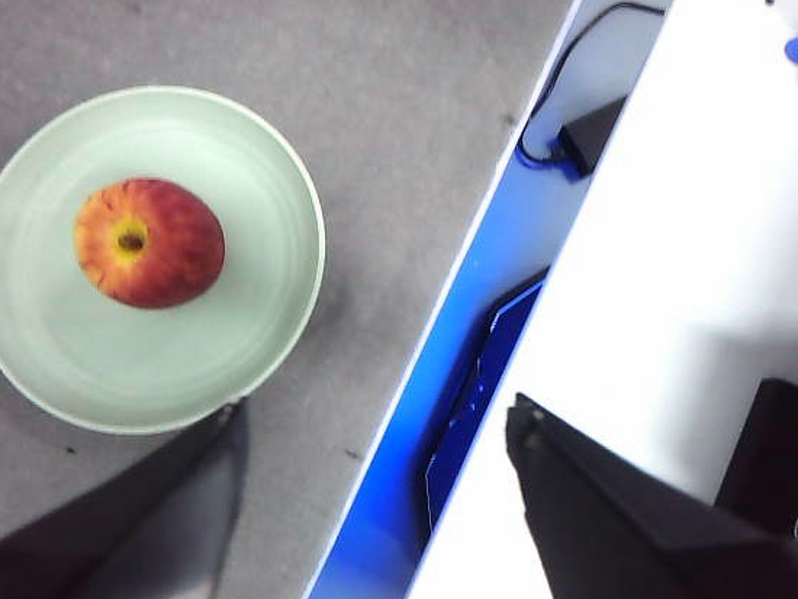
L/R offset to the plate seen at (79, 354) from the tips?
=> 171 mm to the left.
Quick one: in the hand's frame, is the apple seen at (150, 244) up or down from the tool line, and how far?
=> 25 mm down.
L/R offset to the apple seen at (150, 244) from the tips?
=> 114 mm to the left.
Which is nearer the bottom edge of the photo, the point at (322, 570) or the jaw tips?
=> The point at (322, 570).
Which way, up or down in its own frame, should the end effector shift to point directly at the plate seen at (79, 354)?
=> Down.
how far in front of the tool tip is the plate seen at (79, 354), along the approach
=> ~225 mm.
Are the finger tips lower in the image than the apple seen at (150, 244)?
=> Yes.
